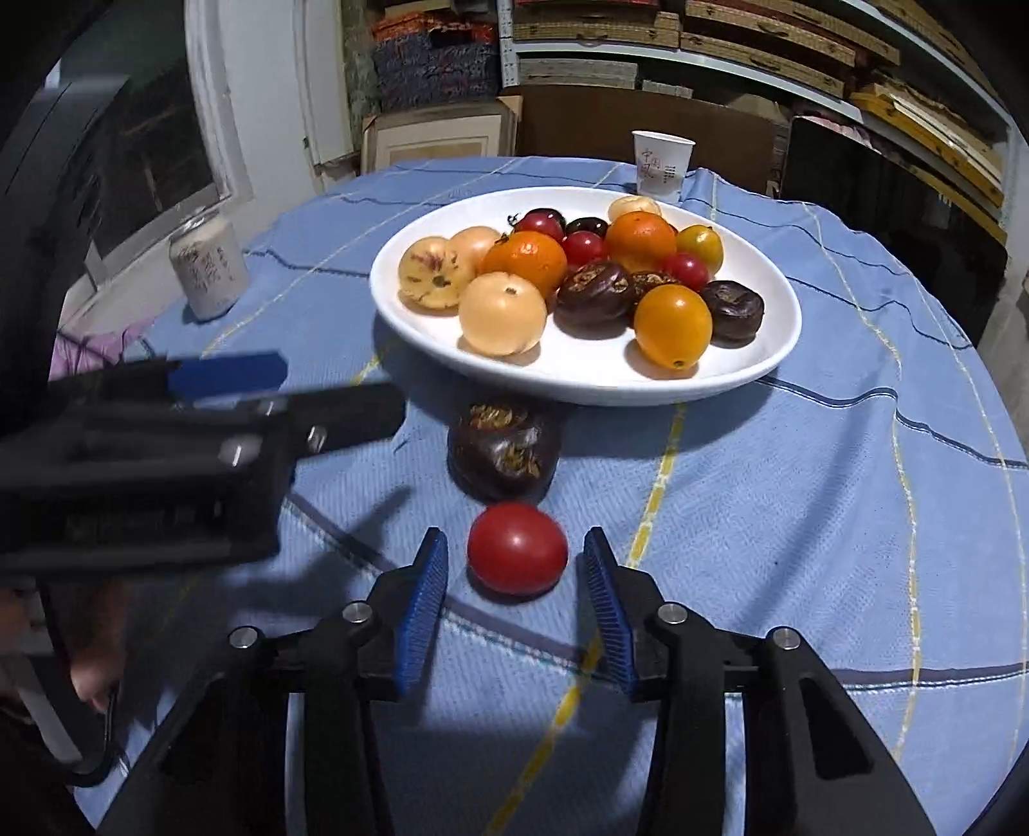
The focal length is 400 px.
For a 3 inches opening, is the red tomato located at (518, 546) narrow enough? yes
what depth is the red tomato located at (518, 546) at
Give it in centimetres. 11.4 centimetres
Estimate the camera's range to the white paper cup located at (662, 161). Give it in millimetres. 339 millimetres
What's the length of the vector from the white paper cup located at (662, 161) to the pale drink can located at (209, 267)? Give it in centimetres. 46.2 centimetres
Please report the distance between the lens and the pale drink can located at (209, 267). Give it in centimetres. 23.2 centimetres
